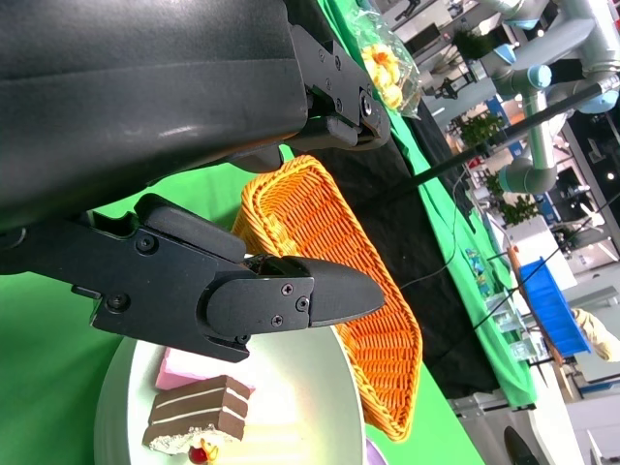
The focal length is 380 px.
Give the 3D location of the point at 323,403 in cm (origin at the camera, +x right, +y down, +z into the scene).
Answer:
(0.6, 14.0, 31.2)

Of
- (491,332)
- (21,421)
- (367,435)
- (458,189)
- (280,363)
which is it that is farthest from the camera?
(458,189)

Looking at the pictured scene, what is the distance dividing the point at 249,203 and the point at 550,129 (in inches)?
61.22

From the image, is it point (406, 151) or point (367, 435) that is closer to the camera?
point (367, 435)

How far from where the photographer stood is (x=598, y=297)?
1.297 meters

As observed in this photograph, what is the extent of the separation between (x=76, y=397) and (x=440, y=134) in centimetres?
141.1

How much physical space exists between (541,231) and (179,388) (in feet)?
6.450

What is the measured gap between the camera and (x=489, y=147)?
0.852 metres

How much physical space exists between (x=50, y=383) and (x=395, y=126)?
90.7 cm

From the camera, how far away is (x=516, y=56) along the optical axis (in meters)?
1.388

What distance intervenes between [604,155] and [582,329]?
436.5 cm

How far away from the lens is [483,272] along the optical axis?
1104 mm

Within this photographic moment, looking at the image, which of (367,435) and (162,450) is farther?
(367,435)

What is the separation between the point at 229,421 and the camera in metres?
0.227

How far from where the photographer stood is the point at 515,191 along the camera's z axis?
1519 mm

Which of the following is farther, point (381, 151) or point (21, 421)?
point (381, 151)

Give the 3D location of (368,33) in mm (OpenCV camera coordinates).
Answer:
(132, -504, 954)

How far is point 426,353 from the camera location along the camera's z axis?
1011 mm

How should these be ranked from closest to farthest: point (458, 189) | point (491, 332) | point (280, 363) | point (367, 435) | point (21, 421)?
point (21, 421) → point (280, 363) → point (367, 435) → point (491, 332) → point (458, 189)

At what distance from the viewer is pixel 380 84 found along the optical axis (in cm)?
96.0

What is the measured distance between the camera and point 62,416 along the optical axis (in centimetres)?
22.1

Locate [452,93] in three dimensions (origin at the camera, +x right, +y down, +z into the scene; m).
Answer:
(0.523, -0.536, 1.451)

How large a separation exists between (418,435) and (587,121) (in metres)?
5.000
